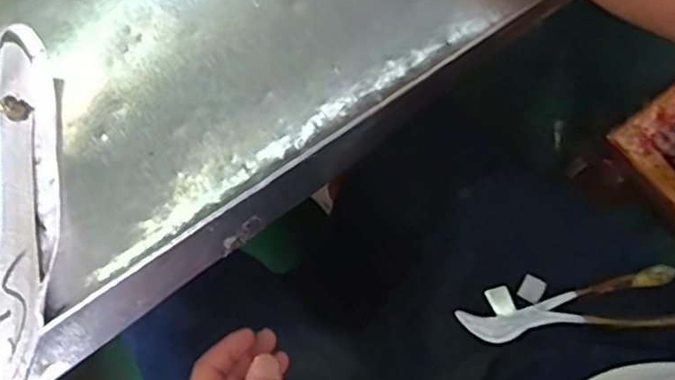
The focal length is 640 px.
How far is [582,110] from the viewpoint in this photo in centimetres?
117.4

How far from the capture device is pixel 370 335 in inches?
25.02

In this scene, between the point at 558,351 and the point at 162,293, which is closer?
the point at 162,293

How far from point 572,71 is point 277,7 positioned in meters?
0.808

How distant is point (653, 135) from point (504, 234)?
0.246 m

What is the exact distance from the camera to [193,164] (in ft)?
1.354

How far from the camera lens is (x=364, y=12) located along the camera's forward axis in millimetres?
449

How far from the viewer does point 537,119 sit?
1.257 metres

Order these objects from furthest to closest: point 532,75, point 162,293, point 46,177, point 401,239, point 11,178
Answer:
point 532,75 > point 401,239 > point 162,293 > point 46,177 > point 11,178

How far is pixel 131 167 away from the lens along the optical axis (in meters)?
0.402

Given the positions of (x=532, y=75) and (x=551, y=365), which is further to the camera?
(x=532, y=75)

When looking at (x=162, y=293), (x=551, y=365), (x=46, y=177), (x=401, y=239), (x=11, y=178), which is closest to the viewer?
(x=11, y=178)

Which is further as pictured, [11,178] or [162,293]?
[162,293]

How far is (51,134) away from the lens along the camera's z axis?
384mm

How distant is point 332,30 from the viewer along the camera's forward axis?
0.446m

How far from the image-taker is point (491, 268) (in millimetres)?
600

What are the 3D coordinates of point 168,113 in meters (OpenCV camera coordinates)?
(-0.112, -0.051, 0.413)

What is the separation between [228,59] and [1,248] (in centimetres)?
19.3

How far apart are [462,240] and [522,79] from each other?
0.649m

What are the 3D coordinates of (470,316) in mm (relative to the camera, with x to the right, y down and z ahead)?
(107, 106, 581)

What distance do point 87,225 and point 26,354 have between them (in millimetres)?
87

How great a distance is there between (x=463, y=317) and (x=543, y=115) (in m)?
0.751

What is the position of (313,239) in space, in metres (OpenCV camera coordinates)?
(-0.027, 0.049, 0.657)
